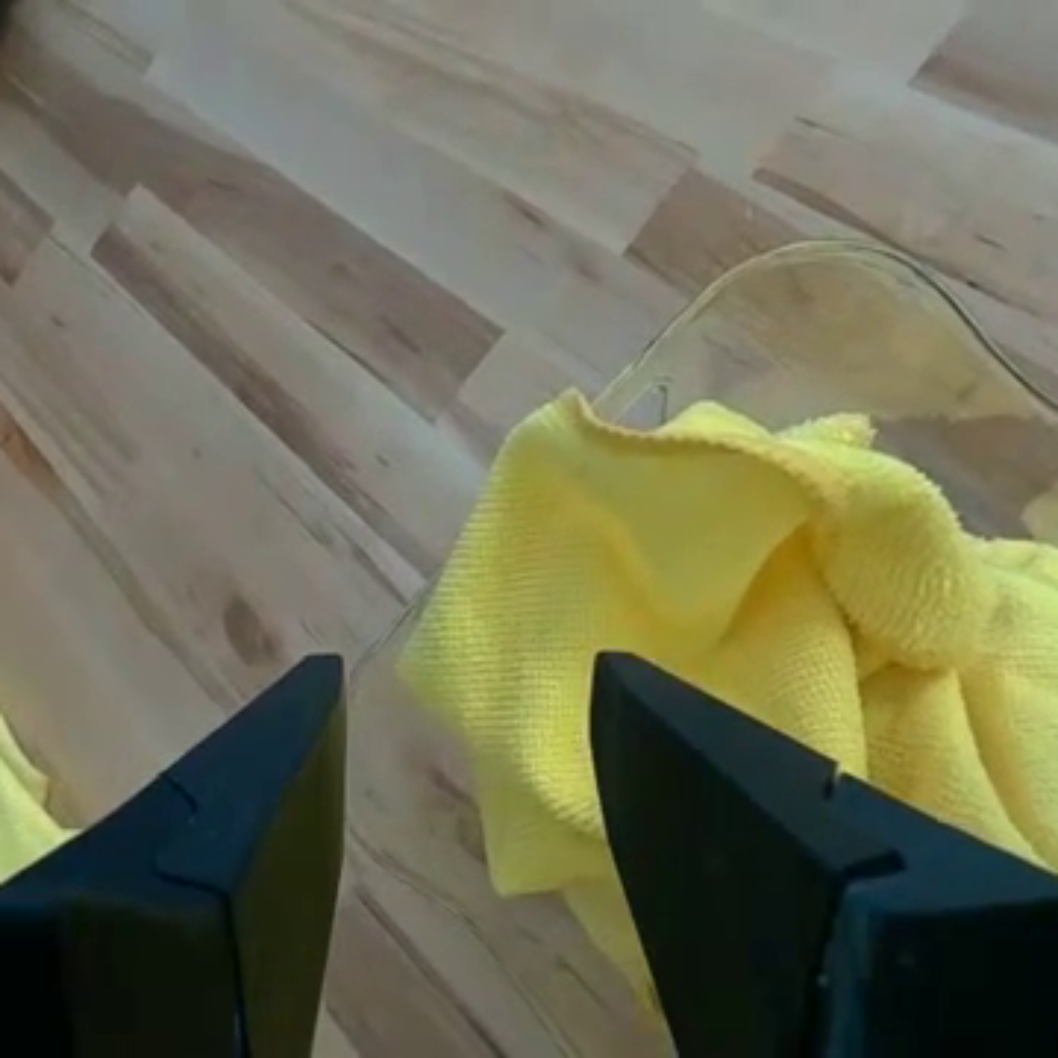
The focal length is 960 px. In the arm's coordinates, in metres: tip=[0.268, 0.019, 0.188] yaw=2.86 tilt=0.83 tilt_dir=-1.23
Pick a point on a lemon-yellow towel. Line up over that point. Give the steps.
Lemon-yellow towel: pixel (815, 636)
Spot straight below the gripper: (798, 763)
Error right in the picture ≈ 0.022 m
Error up in the picture ≈ 0.020 m
Picture right, in the arm's axes = (cos(yaw), sin(yaw)) = (cos(2.86), sin(2.86)) = (-0.961, 0.278)
Picture up, in the arm's axes = (-sin(yaw), cos(yaw)) = (-0.278, -0.961)
Move = error right · picture right + error up · picture up = 0.022 · (-0.961, 0.278) + 0.020 · (-0.278, -0.961) = (-0.027, -0.013) m
New position = tip + move = (0.268, 0.019) + (-0.027, -0.013) = (0.241, 0.006) m
Distance to move = √((-0.027)² + (-0.013)²) = 0.030 m
Already lined up (within 0.02 m)? 0.030 ≥ 0.02, so no
